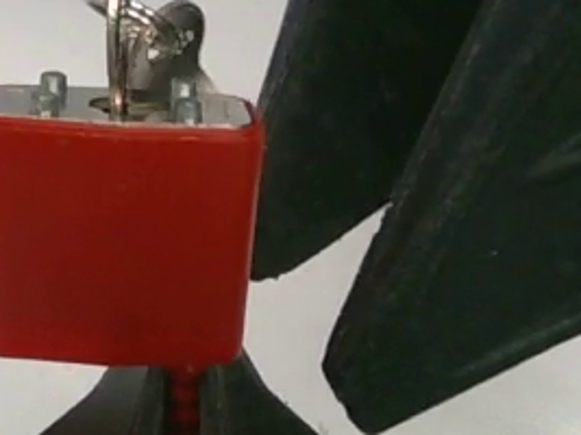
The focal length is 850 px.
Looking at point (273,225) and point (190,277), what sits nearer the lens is point (190,277).
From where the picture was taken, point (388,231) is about 4 inches away.
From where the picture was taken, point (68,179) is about 4 inches away.
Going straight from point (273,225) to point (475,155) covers 2 inches.
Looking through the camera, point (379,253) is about 4 inches away.
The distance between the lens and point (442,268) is 4 inches.
